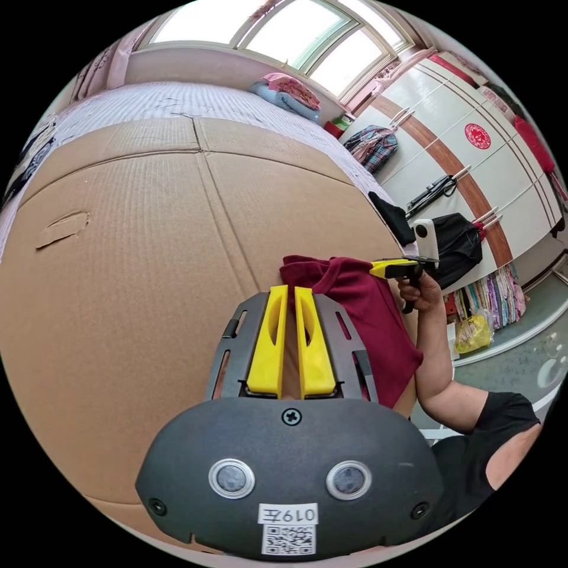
The distance from the camera to pixel x=359, y=190 minus the distance to pixel x=375, y=294 comes out to 47 centimetres.
The distance between the camera and pixel x=277, y=248 comes out to 31 centimetres.
Seen from the camera, pixel x=370, y=282 lies at a depth of 37 centimetres.
As far as I can tell, pixel x=289, y=218 is 37 centimetres from the camera.
